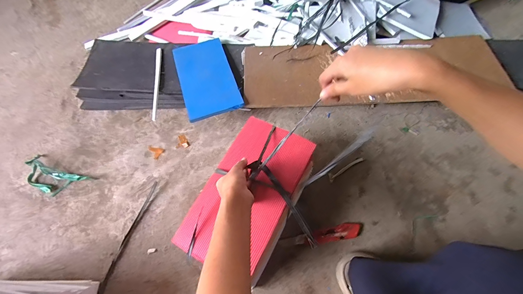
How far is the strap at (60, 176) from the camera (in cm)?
63.8
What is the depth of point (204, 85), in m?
0.698
